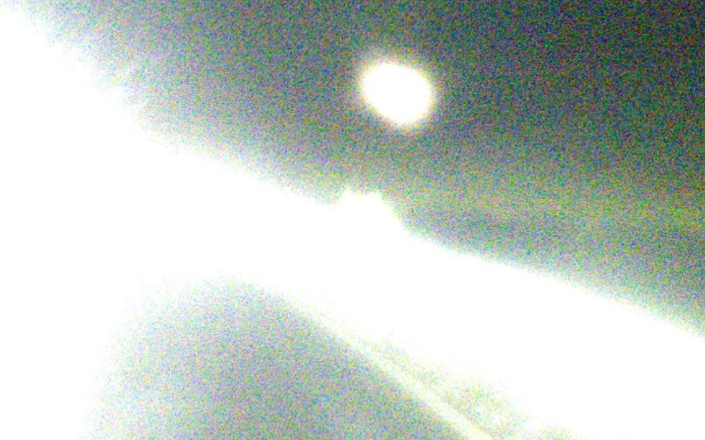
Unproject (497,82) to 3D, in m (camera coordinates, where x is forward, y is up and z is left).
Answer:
(39.89, 1.93, -2.04)

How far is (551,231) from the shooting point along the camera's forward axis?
131 feet

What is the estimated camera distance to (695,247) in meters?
28.7

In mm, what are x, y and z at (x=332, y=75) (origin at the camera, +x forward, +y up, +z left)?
(39972, 2038, 285)

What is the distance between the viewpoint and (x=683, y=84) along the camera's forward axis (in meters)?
43.1

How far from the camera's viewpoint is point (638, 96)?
150ft

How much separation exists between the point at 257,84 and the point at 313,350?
383 cm

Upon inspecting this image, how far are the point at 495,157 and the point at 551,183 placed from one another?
2.83 feet

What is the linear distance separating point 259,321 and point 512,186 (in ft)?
16.9

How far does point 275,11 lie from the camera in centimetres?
3974

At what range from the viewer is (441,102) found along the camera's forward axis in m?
39.9

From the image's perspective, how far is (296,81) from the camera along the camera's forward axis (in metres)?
40.0

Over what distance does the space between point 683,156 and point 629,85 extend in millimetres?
10315

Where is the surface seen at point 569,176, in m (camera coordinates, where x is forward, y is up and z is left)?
(41.10, 0.62, -3.14)

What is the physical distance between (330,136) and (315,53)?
1176 mm

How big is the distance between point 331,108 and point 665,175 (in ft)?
19.2

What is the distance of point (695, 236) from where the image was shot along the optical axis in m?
29.1

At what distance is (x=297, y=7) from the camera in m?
39.9
